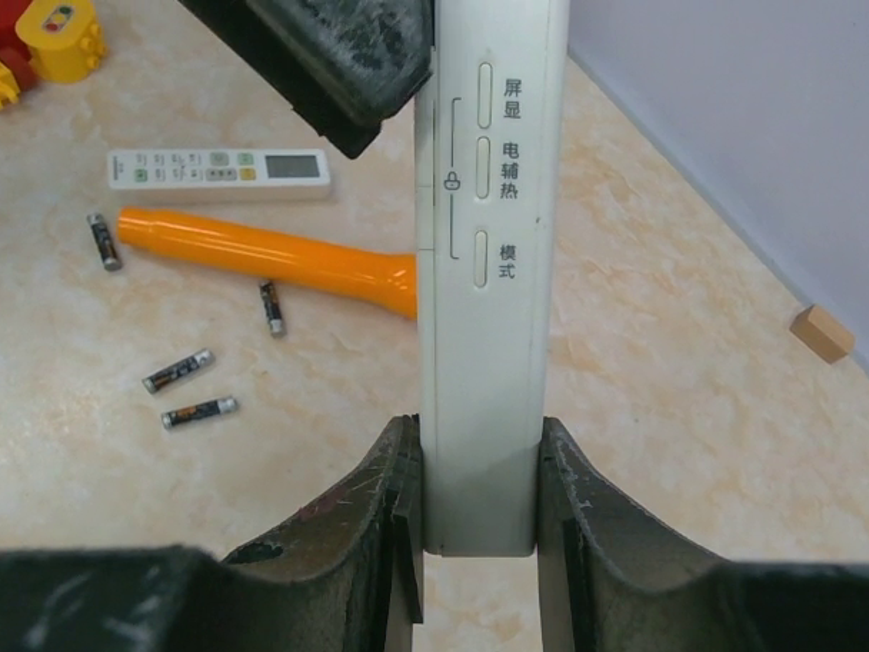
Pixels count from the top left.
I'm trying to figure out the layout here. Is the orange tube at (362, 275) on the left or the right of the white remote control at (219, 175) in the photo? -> Right
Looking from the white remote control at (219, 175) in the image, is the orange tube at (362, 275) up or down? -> Down
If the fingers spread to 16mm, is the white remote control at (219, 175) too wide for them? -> Yes
